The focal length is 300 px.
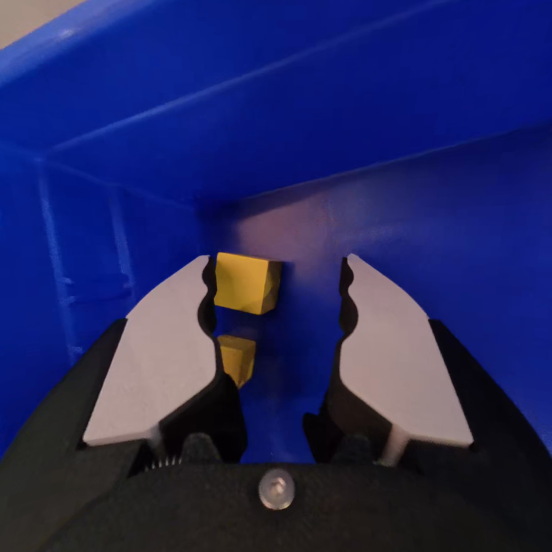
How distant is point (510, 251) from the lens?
127mm

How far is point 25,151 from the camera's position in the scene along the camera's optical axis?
0.307 ft

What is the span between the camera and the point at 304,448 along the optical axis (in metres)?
0.156

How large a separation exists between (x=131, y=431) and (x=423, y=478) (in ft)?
0.182

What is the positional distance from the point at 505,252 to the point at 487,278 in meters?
0.013

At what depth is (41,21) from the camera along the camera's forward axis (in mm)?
197

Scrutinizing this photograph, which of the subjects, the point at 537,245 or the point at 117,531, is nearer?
the point at 117,531

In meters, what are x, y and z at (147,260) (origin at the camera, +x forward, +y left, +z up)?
(0.132, 0.057, 0.007)

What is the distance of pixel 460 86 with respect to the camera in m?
0.094

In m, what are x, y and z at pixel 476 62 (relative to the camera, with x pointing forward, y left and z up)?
(0.084, -0.055, 0.059)

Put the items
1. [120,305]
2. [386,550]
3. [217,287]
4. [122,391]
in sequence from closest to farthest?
[386,550], [122,391], [120,305], [217,287]

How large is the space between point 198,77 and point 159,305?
0.213 ft

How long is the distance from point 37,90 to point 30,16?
0.203m

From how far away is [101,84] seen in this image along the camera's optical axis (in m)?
0.075

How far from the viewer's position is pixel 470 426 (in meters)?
0.061

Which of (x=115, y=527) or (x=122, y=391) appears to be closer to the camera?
(x=115, y=527)

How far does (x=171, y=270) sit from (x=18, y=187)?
0.064 metres

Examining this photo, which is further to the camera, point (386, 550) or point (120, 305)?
point (120, 305)

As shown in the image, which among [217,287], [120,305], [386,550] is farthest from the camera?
[217,287]

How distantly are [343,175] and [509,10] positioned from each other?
0.262ft

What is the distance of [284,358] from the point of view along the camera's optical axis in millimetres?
158

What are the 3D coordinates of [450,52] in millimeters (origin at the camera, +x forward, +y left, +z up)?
(80, -46, 58)

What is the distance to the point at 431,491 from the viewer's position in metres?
0.048
